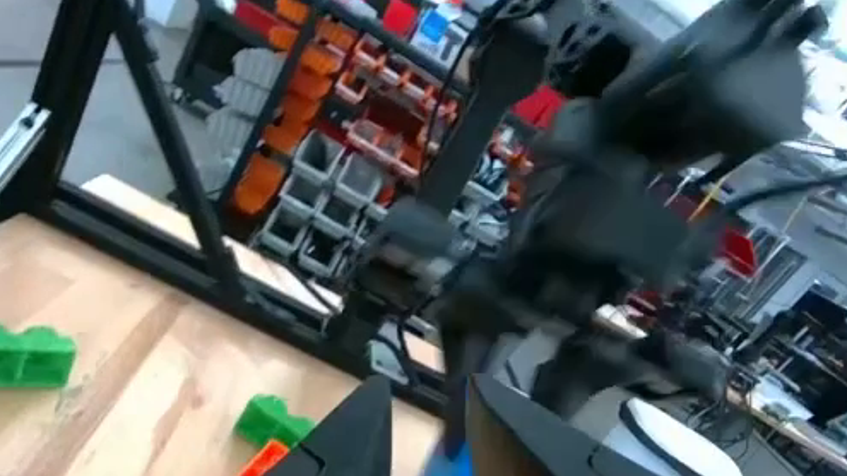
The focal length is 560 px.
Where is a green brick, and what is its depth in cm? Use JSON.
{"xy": [264, 423], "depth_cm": 44.6}
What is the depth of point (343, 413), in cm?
8.5
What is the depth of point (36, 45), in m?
3.417
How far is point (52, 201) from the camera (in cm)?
55.9
